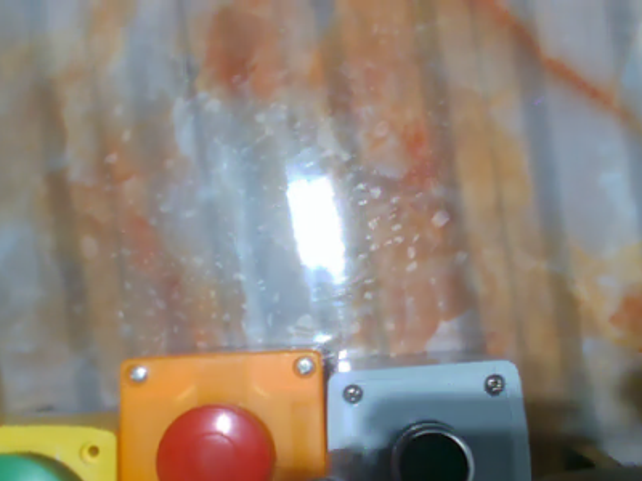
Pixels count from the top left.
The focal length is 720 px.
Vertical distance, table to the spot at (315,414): 6.5 centimeters.
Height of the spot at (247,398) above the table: 6.5 centimeters.
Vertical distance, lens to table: 34.4 centimeters.
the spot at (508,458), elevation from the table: 7.5 centimeters.
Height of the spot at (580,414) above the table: 0.0 centimeters.
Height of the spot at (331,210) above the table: 0.0 centimeters.
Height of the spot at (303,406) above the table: 6.5 centimeters.
